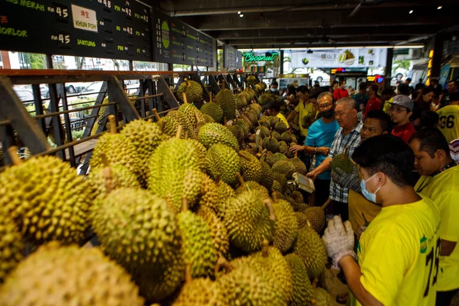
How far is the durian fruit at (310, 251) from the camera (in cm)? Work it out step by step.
Edge pixels: (298, 230), (323, 270)
True span ≈ 32.8 cm
Span in the image = √((323 − 298)² + (270 − 230)²) = 47 px
Focal length ≈ 280 px
Distance from the camera = focal length × true span ÷ span in the image = 280 × 32.8 ÷ 47 = 195.4 cm
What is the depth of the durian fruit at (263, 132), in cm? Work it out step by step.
Edge pixels: (262, 125), (262, 138)
True span ≈ 25.0 cm
Span in the image = 138 − 125 = 13 px
Distance from the camera = focal length × true span ÷ span in the image = 280 × 25.0 ÷ 13 = 538.5 cm
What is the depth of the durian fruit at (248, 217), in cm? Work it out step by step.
Edge pixels: (248, 190), (248, 252)
True span ≈ 35.0 cm
Span in the image = 252 − 190 = 62 px
Distance from the camera = focal length × true span ÷ span in the image = 280 × 35.0 ÷ 62 = 158.1 cm
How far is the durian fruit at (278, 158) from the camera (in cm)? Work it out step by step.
Edge pixels: (266, 159), (287, 159)
True span ≈ 34.9 cm
Span in the image = 287 − 266 = 21 px
Distance from the camera = focal length × true span ÷ span in the image = 280 × 34.9 ÷ 21 = 465.3 cm
